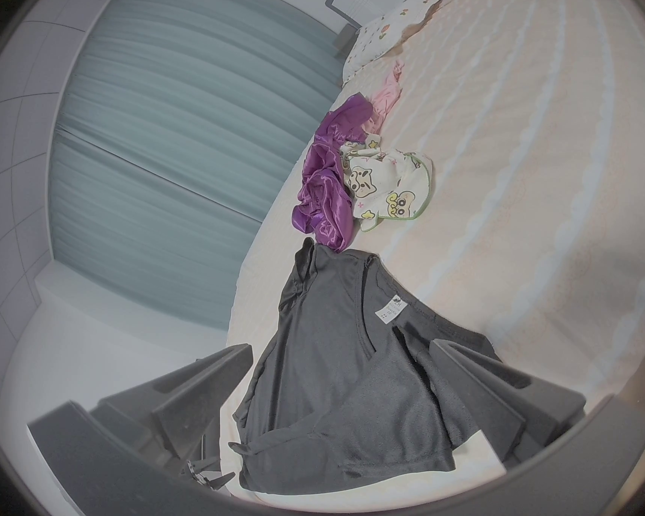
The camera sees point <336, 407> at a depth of 195 millimeters.
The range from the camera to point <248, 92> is 1133 millimeters.
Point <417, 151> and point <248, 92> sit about 1567 millimeters from each other.
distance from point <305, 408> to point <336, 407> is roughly 82 millimeters
